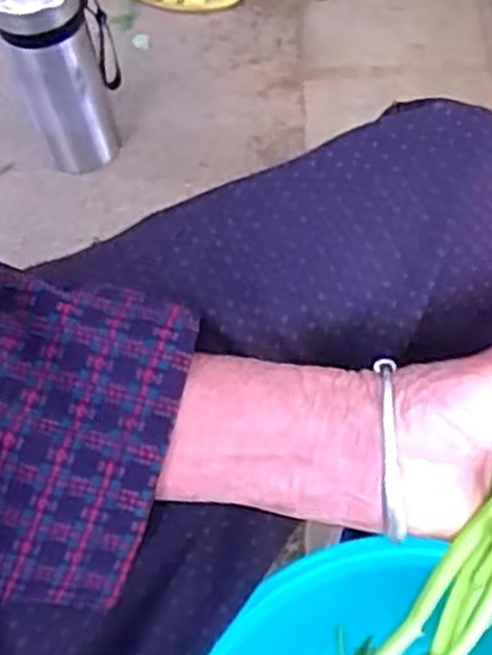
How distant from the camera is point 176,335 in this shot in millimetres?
299

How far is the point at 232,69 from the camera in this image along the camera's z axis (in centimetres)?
99.9

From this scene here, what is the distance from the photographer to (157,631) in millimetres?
359

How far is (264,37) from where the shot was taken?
3.334 ft

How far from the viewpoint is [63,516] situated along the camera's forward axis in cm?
28.9

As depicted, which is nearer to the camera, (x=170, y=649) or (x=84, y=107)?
(x=170, y=649)

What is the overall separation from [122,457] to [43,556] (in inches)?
1.62

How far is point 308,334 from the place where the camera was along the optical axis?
0.32 metres

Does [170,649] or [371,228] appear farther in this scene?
[170,649]

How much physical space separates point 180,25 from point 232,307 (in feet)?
2.69

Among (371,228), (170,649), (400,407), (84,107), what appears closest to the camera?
(400,407)

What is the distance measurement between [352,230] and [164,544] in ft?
0.49

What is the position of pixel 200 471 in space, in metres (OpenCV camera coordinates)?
(-0.015, 0.049, 0.298)

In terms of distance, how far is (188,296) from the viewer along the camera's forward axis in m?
0.32

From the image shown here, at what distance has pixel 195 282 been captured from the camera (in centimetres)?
32.8

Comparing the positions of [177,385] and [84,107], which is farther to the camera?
[84,107]

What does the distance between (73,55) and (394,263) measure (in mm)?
601

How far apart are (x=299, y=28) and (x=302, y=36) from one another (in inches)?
0.82

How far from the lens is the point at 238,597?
354mm

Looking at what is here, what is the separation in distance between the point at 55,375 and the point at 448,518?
0.474 feet

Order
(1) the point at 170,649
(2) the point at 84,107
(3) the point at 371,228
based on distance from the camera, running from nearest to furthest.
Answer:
(3) the point at 371,228 → (1) the point at 170,649 → (2) the point at 84,107

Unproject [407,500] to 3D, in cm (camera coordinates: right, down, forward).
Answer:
(5.6, 5.9, 28.8)

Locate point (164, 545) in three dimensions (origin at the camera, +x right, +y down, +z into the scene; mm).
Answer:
(-32, 88, 360)
